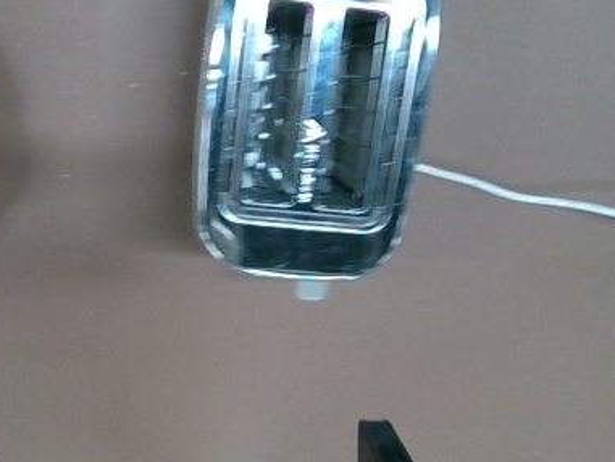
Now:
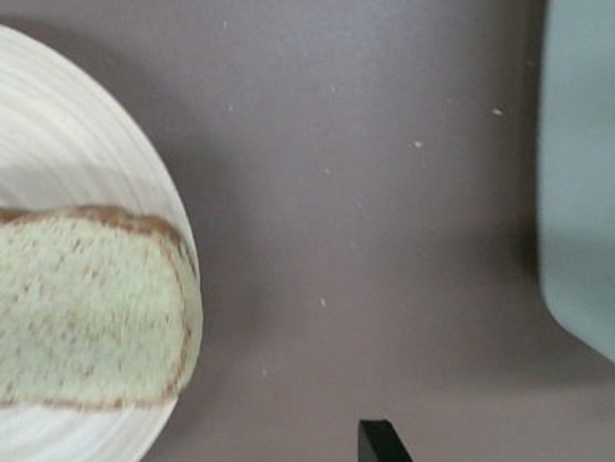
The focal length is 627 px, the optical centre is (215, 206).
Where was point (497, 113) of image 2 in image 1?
[182, 74]
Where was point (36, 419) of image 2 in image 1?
out of view
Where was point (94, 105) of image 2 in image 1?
out of view
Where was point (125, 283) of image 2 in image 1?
out of view
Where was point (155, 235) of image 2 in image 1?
out of view
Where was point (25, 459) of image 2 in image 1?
out of view
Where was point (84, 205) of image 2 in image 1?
out of view
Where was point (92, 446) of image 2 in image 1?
out of view
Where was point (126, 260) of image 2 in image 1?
out of view
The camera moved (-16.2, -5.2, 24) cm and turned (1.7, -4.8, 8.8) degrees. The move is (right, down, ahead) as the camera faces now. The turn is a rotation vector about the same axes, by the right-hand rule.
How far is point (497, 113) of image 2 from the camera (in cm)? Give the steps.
Same point in image 1: (182, 74)
Lens distortion: small
Corrected for the turn = (182, 74) rotated by (-1.7, 4.8, -8.8) degrees = (216, 96)
Parallax in x = 216 - 497 = -281 px
Pixels from centre = 216 - 215 = 1 px
Depth = (focal length * move right - pixels from centre * move ahead) / parallax = (627 * (-16.2) - 1 * 24) / (-281) = (-10157.4 - 24) / (-281) = -10181.4 / (-281) = 36.2 cm
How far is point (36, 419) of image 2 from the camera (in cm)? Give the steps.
Same point in image 1: out of view, so can't triangulate
Depth: about 36.9 cm
